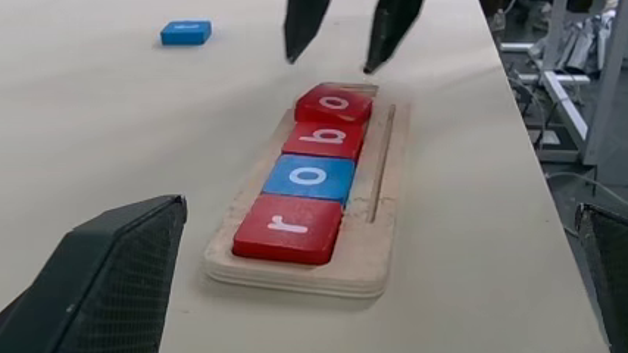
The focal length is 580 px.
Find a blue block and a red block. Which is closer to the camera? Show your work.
Blue block: pixel (299, 175), depth ≈ 21.7 cm
Red block: pixel (286, 230), depth ≈ 18.6 cm
Comparison: 18.6 < 21.7
Closer: red block
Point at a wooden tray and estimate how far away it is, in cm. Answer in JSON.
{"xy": [358, 271], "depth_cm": 17.6}
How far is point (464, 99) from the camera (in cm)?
30.3
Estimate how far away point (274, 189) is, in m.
0.209
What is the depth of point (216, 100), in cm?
30.5
